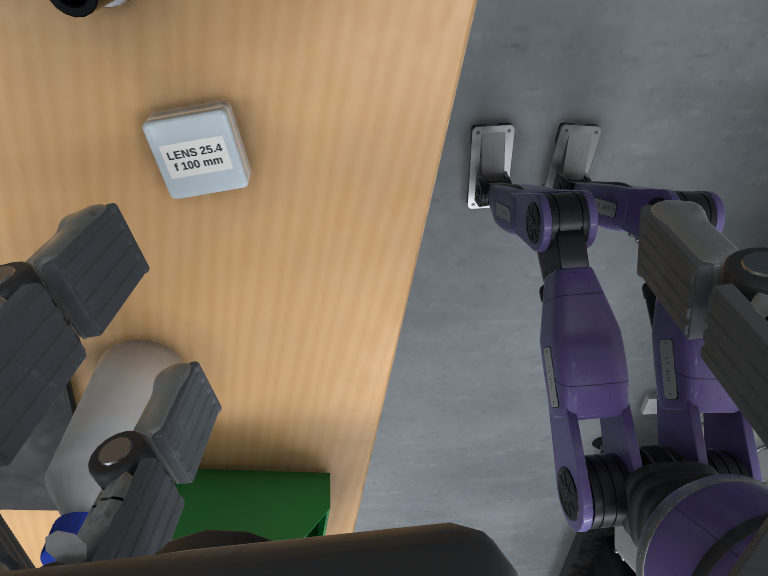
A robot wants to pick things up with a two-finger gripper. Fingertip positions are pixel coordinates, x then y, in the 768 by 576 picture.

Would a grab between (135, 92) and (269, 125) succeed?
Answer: No

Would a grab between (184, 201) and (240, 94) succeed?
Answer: Yes

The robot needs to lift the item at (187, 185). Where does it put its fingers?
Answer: [[145, 156], [258, 136]]

